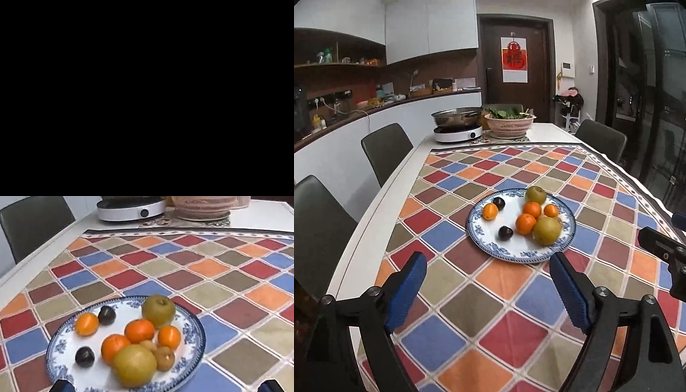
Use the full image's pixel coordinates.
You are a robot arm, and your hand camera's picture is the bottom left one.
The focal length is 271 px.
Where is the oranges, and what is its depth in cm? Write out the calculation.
Pixel: (140, 331)
Endpoints: (125, 335), (154, 326)
Apparent size = sqrt((154 - 125)**2 + (335 - 326)**2) = 30 px
Real size ~ 3.9 cm
Distance = focal length * real size / apparent size = 271 * 3.9 / 30 = 35.2 cm
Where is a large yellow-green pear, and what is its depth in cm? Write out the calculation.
Pixel: (136, 366)
Endpoints: (117, 378), (153, 353)
Apparent size = sqrt((153 - 117)**2 + (378 - 353)**2) = 44 px
Real size ~ 4.8 cm
Distance = focal length * real size / apparent size = 271 * 4.8 / 44 = 29.6 cm
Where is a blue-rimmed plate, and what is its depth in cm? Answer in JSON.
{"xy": [192, 356], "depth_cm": 32.7}
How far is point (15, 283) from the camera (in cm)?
56.4
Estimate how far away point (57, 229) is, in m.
1.017
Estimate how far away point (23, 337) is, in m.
0.397
